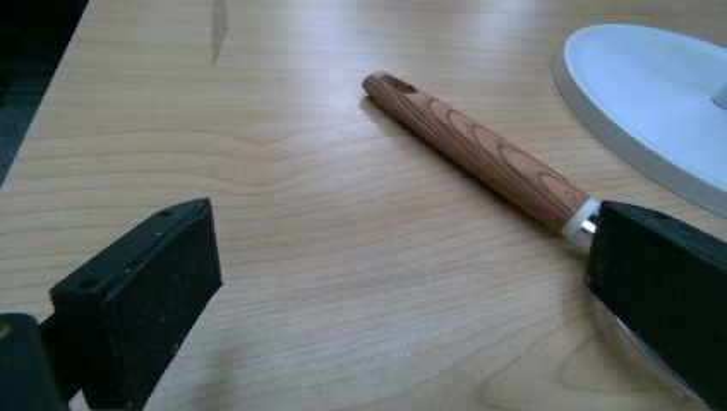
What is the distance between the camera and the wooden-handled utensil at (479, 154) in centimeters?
About 16.0 centimetres.
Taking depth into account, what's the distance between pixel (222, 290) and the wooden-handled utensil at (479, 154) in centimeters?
That's roughly 11.5 centimetres.
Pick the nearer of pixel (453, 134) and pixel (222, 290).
Pixel (222, 290) is in front.
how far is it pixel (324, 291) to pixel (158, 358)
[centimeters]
6.1 centimetres
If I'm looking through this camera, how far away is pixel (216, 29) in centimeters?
Its depth is about 22.2 centimetres.
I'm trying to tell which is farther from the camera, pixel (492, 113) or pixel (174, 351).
Pixel (492, 113) is deeper.
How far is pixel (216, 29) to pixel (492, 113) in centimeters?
Somewhere around 17.0 centimetres.
